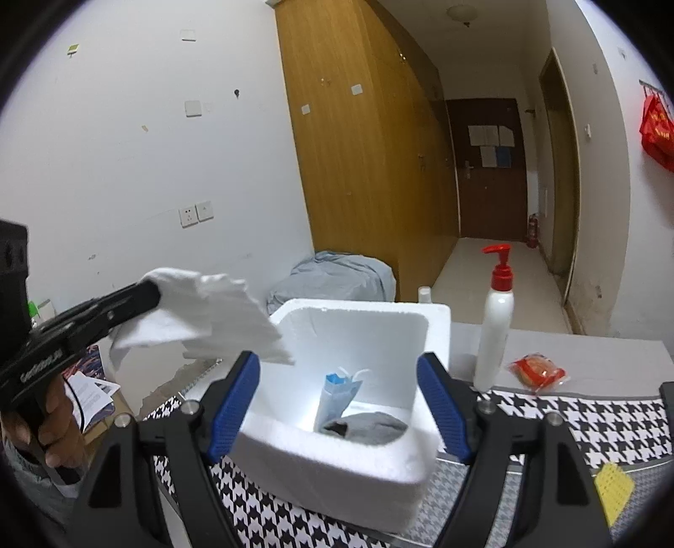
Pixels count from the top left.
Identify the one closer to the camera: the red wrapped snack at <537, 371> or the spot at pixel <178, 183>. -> The red wrapped snack at <537, 371>
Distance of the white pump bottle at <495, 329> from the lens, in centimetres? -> 26 cm
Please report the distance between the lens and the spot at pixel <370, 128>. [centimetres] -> 116 cm
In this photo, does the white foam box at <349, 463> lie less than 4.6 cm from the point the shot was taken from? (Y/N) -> N
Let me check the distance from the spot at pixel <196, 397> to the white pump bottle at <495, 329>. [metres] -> 0.31 m
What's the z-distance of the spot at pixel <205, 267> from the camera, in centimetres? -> 109 cm
